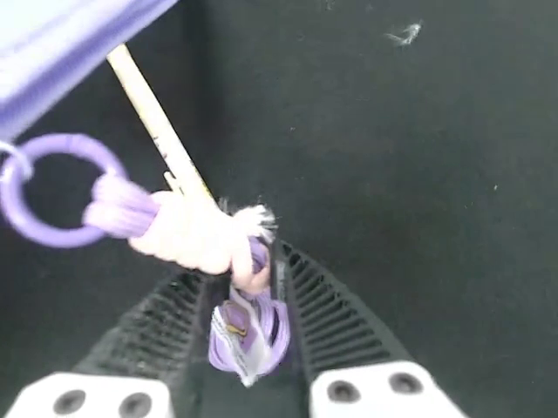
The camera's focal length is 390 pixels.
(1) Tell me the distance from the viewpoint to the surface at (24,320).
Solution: Roughly 7.0 inches.
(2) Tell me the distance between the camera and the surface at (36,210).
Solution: Looks like 7.4 inches.
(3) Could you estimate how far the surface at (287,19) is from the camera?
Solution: Looks like 9.5 inches.
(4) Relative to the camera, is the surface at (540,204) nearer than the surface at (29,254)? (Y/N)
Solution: N
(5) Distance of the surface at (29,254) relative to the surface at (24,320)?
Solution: roughly 1.2 inches
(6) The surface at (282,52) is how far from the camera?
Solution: Maybe 9.3 inches.
